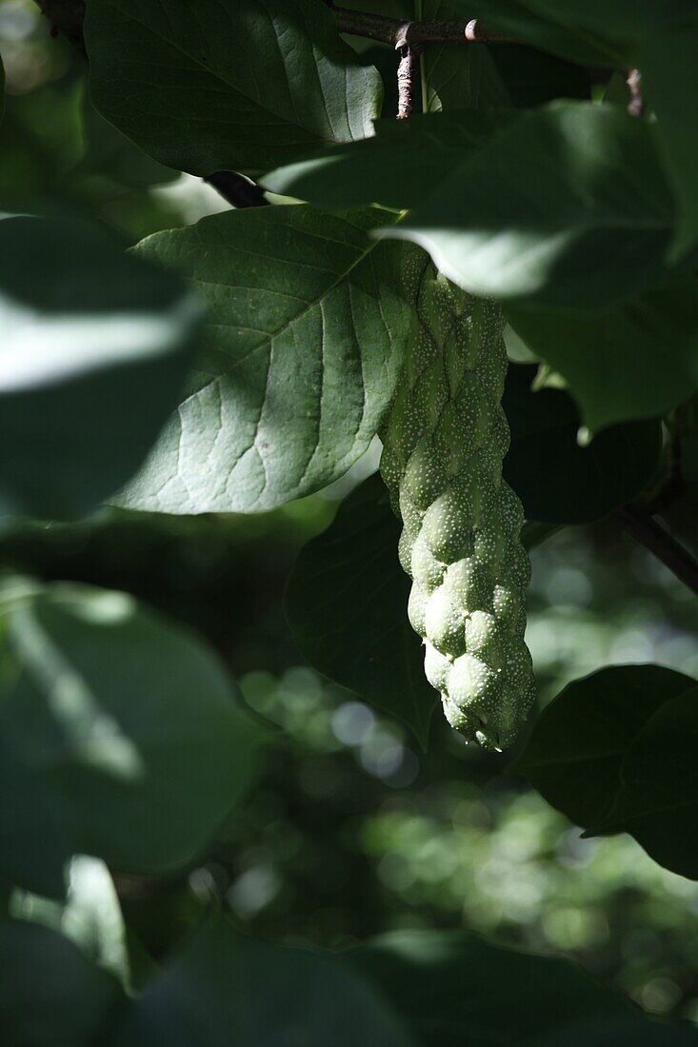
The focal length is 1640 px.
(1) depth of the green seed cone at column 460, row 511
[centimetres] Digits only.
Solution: 32.2
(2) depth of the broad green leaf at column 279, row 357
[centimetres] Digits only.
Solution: 35.2
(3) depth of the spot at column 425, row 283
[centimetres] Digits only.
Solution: 34.4
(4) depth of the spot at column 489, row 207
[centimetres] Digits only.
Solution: 26.7
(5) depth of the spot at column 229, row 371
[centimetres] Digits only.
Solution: 35.0
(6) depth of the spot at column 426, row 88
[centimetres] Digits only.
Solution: 37.1
